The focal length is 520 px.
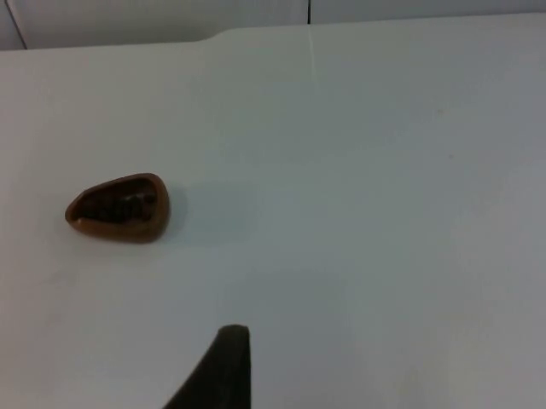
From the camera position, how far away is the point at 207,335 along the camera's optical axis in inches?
16.66

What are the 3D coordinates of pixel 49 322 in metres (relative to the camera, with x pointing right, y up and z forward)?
(-0.185, -0.086, 0.436)

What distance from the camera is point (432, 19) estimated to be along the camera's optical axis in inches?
28.31

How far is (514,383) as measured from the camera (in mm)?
390

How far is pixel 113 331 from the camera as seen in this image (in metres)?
0.428

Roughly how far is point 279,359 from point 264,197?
6.78 inches

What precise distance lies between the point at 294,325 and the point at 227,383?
342 millimetres

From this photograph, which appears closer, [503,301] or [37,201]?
[503,301]

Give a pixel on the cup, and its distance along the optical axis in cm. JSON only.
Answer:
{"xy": [120, 207], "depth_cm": 50.4}

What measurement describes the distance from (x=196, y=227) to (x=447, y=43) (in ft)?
1.396

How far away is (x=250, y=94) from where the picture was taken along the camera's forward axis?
2.055ft

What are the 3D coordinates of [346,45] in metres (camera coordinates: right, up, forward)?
(0.098, 0.229, 0.686)

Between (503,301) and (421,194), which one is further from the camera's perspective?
(421,194)

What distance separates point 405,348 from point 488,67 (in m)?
0.404

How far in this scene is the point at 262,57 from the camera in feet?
2.215

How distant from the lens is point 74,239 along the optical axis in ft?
1.613

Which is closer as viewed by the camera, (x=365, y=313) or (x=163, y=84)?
(x=365, y=313)

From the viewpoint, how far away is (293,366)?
15.89 inches
